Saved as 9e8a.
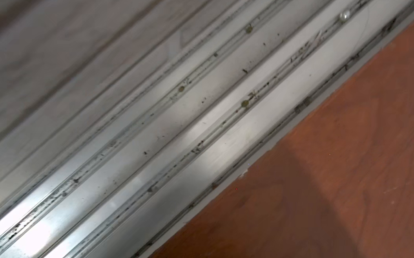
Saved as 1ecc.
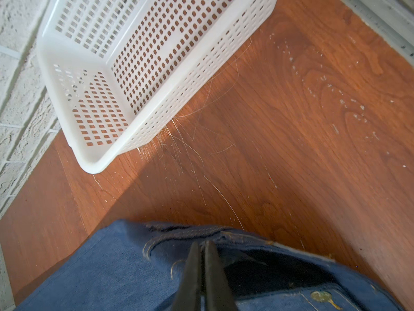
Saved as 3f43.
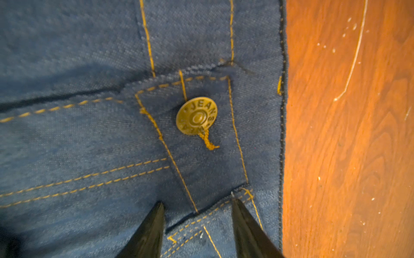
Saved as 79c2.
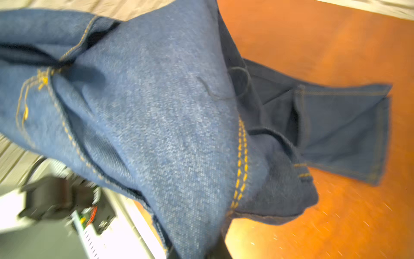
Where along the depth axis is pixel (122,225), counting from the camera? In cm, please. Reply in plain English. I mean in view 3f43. The range from the camera to pixel (122,225) is 7.9 centimetres.
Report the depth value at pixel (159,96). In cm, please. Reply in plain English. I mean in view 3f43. Pixel (159,96) lies at roughly 6.6 centimetres from the camera.
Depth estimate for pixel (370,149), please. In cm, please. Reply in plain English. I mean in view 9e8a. The distance from the camera to pixel (370,149) is 18.6 centimetres.
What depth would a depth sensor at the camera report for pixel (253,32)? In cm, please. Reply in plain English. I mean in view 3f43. The camera depth at pixel (253,32) is 7.2 centimetres.
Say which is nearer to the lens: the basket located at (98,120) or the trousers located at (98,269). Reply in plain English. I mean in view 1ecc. Checking the basket located at (98,120) against the trousers located at (98,269), the one with less depth is the basket.
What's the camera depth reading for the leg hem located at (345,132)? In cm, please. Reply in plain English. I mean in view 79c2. Along the camera's viewing axis, the leg hem located at (345,132) is 27.3 centimetres out.
